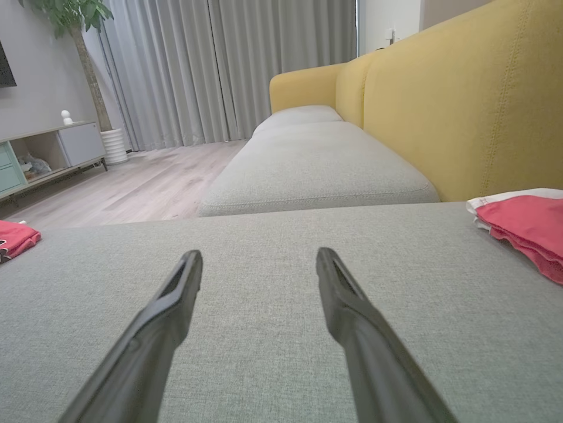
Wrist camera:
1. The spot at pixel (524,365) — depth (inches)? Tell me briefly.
Depth: 7.5 inches.
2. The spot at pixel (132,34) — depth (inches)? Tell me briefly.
Depth: 137.4 inches.
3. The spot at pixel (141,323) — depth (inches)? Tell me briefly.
Depth: 2.9 inches.
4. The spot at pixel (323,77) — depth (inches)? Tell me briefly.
Depth: 109.0 inches.
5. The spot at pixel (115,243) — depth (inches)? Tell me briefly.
Depth: 16.1 inches.
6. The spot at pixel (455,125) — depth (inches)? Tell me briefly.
Depth: 25.4 inches.
